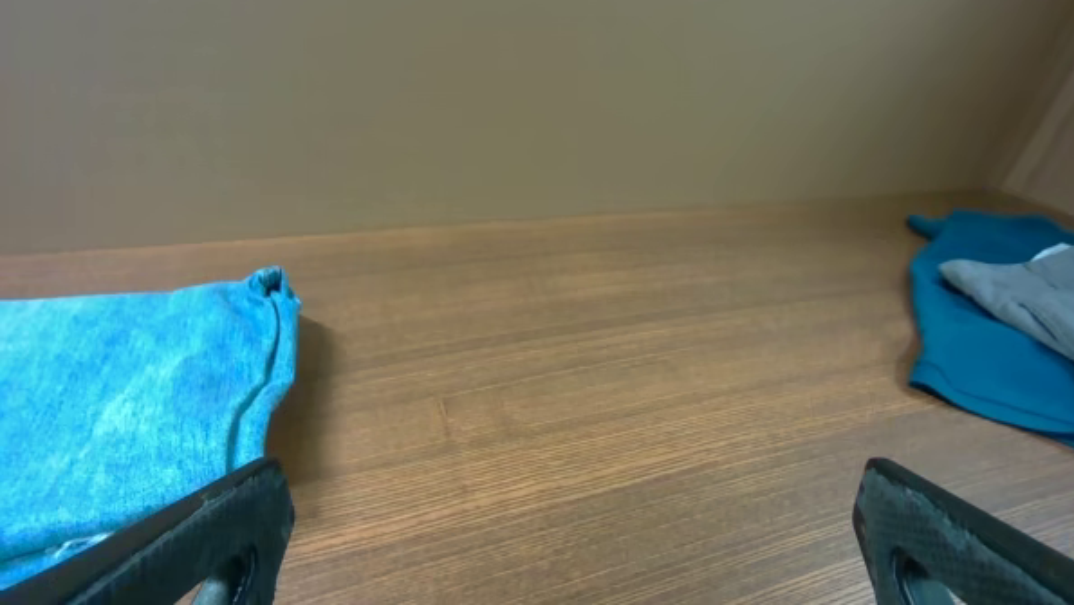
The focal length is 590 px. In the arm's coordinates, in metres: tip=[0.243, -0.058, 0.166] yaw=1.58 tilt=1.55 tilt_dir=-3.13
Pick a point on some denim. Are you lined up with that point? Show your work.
Denim: pixel (127, 409)
Going straight down, the gripper lands: below the image
Error right in the image ≈ -0.218 m
Error up in the image ≈ 0.159 m
Image right, in the arm's axes = (cos(yaw), sin(yaw)) = (cos(1.58), sin(1.58)) = (-0.009, 1.000)
Image up, in the arm's axes = (-sin(yaw), cos(yaw)) = (-1.000, -0.009)
Move = error right × image right + error up × image up = -0.218 × (-0.009, 1.000) + 0.159 × (-1.000, -0.009) = (-0.157, -0.219) m
Target = tip + move = (0.243, -0.058) + (-0.157, -0.219) = (0.086, -0.277) m
Length of the move = √((-0.157)² + (-0.219)²) = 0.269 m
Lined up (within 0.02 m)? 0.269 ≥ 0.02, so no
